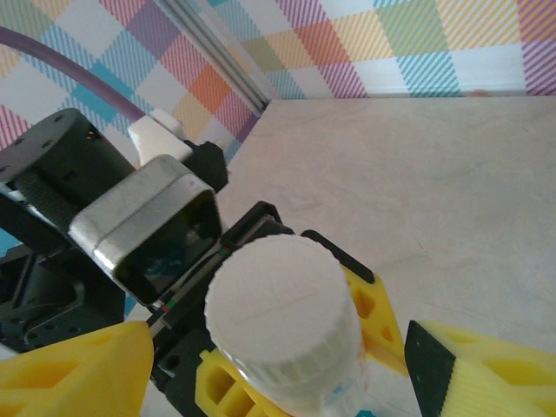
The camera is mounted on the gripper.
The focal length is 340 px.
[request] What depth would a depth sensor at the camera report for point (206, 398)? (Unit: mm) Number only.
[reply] 123
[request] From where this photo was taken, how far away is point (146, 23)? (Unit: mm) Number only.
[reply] 707
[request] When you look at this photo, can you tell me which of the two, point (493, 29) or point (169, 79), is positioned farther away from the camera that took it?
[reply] point (169, 79)
